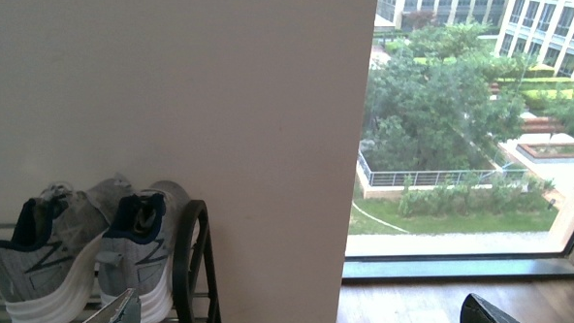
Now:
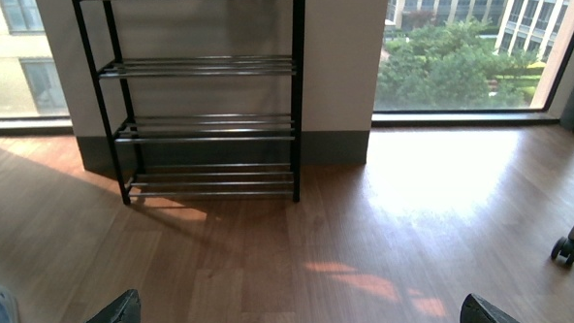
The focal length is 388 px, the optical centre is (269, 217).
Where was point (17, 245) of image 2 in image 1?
hidden
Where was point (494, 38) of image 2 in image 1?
[495, 39]
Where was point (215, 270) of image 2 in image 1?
hidden
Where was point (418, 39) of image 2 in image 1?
[418, 40]
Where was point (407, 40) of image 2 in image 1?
[407, 42]
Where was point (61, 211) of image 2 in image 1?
hidden
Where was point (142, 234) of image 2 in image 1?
hidden
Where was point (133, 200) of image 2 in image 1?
hidden
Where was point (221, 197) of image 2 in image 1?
hidden
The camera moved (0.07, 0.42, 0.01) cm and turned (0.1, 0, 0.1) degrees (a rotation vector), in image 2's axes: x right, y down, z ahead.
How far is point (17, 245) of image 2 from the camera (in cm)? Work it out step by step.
Match in image 1: hidden, so can't triangulate
Depth by eye ≈ 94.0 cm
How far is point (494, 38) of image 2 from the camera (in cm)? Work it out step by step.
Match in image 1: (495, 39)
Lens distortion: small
Without the rotation = (495, 39) rotated by (-0.1, 0, -0.1) degrees = (495, 39)
Parallax in x = 495 - 494 = 1 px, too small to triangulate
Depth by eye ≈ 151.5 cm
